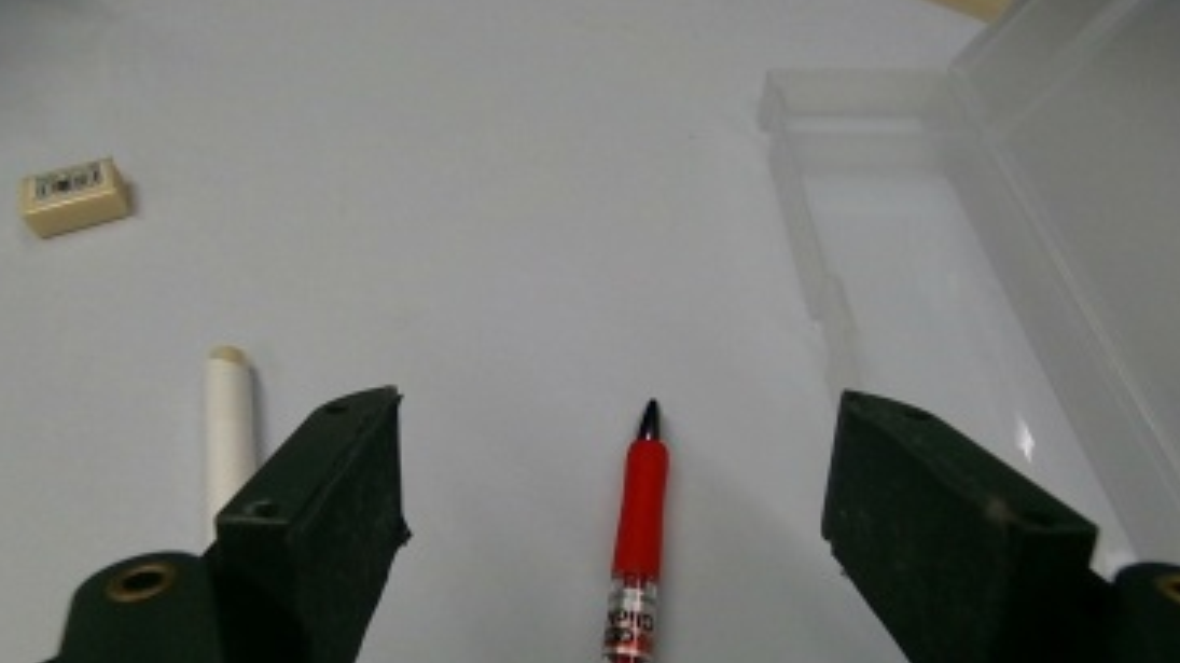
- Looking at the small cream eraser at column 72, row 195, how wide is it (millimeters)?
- About 22 millimeters.
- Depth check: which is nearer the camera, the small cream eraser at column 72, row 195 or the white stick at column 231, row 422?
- The white stick.
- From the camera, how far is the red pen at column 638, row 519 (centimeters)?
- About 17.6 centimeters.
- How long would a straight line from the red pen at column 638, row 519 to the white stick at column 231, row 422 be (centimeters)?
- About 11.6 centimeters.
